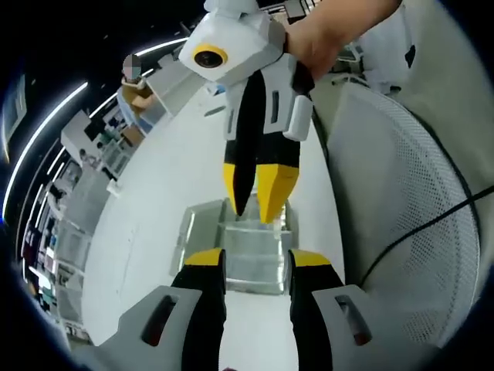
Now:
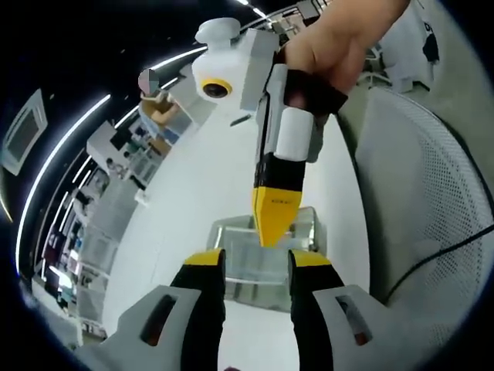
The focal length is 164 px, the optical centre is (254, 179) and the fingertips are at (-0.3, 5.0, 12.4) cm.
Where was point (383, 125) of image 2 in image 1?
[354, 117]
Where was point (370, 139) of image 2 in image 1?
[341, 131]
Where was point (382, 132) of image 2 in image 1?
[353, 124]
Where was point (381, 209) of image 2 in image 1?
[351, 195]
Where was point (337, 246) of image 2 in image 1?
[309, 229]
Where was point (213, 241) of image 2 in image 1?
[186, 227]
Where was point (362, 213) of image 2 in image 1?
[332, 199]
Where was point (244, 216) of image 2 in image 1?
[216, 200]
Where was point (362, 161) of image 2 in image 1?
[333, 153]
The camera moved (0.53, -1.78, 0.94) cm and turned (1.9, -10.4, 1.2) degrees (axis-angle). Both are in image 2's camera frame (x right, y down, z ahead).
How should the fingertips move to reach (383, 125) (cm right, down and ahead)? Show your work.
Same point in image 1: (354, 117)
Lens distortion: too large to triangulate
Depth by eye ≈ 18.2 cm
Right of the camera ≈ 19.6 cm
Down from the camera ≈ -8.2 cm
Offset = (right, down, depth) − fingertips = (19.6, -8.2, 18.2) − (-0.3, 5.0, 12.4) = (19.9, -13.2, 5.8) cm
Would closing now pinch that exact spot? no
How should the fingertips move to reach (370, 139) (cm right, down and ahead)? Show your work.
Same point in image 1: (341, 131)
Lens distortion: too large to triangulate
Depth by eye ≈ 22.6 cm
Right of the camera ≈ 20.2 cm
Down from the camera ≈ -6.9 cm
Offset = (right, down, depth) − fingertips = (20.2, -6.9, 22.6) − (-0.3, 5.0, 12.4) = (20.5, -11.9, 10.2) cm
Would closing now pinch that exact spot? no
